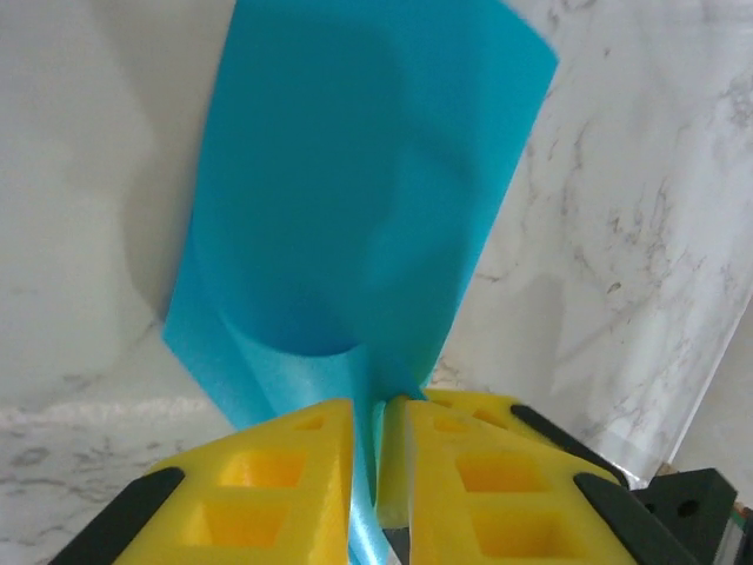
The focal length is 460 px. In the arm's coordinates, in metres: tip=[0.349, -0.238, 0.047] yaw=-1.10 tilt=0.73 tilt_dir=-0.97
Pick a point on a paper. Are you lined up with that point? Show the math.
Paper: pixel (353, 200)
Going straight down, the gripper lands at: (290, 352)
Gap right in the picture ≈ 0.022 m
Gap up in the picture ≈ 0.036 m
Picture right, in the arm's axes = (cos(yaw), sin(yaw)) = (cos(-1.10), sin(-1.10)) = (0.454, -0.891)
Picture up, in the arm's axes = (-sin(yaw), cos(yaw)) = (0.891, 0.454)
Move = gap right × picture right + gap up × picture up = 0.022 × (0.454, -0.891) + 0.036 × (0.891, 0.454) = (0.042, -0.003) m
Target = tip + move = (0.349, -0.238) + (0.042, -0.003) = (0.391, -0.241) m
Distance to move = √(0.042² + (-0.003)²) = 0.042 m
Lined up (within 0.02 m)? 0.042 ≥ 0.02, so no
